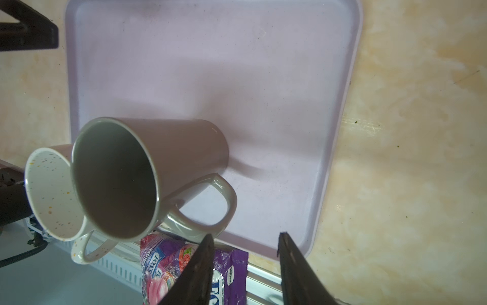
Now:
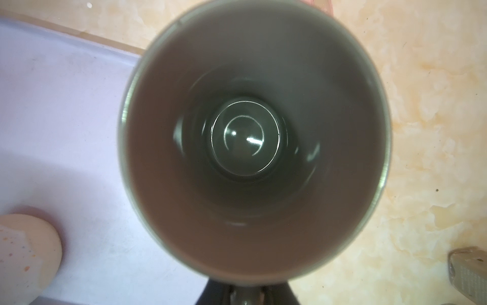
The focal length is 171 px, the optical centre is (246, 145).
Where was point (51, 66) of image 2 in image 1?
[134, 24]
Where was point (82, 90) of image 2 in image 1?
[155, 38]
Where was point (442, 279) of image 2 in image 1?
out of view
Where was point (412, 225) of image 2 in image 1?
out of view
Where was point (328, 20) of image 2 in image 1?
moved
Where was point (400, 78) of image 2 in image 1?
out of view
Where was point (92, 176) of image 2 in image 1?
[168, 109]
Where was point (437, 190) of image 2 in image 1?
out of view
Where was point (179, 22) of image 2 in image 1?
moved
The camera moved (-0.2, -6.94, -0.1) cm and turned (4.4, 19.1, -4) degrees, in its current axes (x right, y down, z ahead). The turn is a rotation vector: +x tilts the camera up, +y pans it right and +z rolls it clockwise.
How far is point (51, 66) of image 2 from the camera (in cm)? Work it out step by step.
Match in image 1: (134, 24)
Lens distortion: small, but non-square pixels can throw off triangulation
Depth by eye ≈ 17.8 cm
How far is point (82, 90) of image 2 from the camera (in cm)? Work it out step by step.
Match in image 1: (155, 38)
Lens distortion: small, but non-square pixels can throw off triangulation
Depth by eye ≈ 18.0 cm
